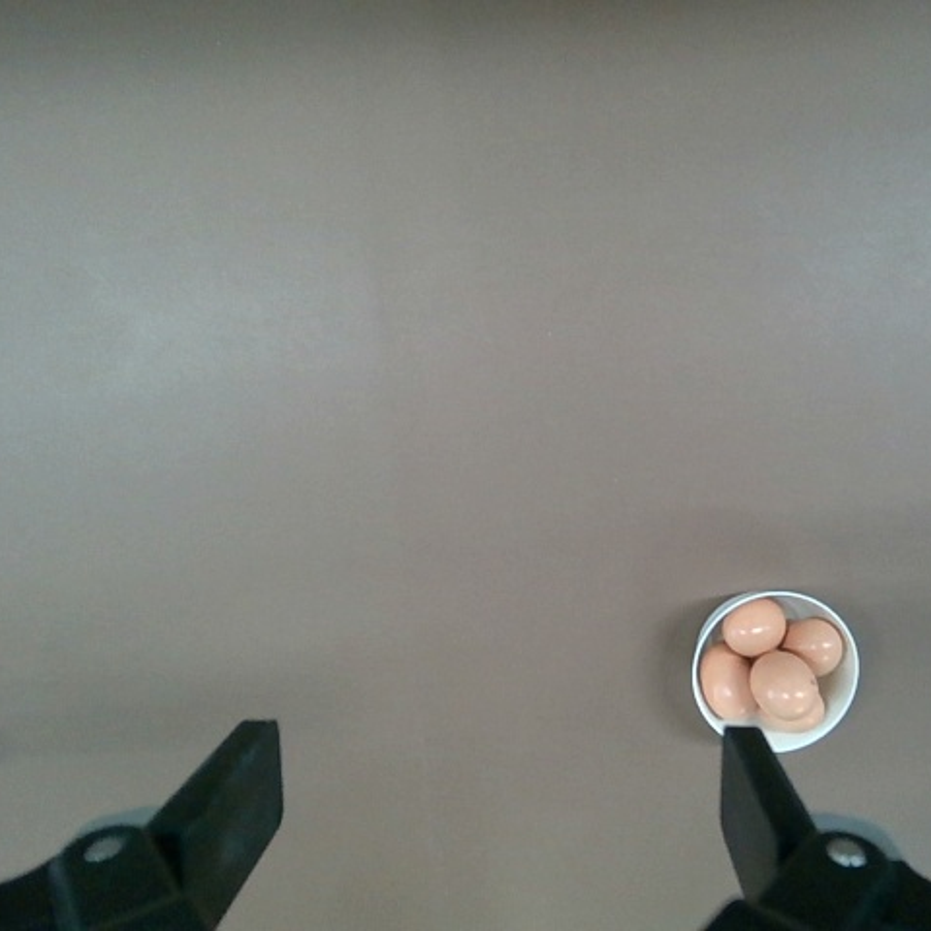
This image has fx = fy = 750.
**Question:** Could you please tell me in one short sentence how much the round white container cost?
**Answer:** I can't tell its price from the photo.

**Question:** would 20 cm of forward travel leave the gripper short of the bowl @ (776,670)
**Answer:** Yes

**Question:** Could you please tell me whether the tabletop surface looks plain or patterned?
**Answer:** Plain, with no pattern

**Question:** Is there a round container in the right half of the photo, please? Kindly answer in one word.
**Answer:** Yes

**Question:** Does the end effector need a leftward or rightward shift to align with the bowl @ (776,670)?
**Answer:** right

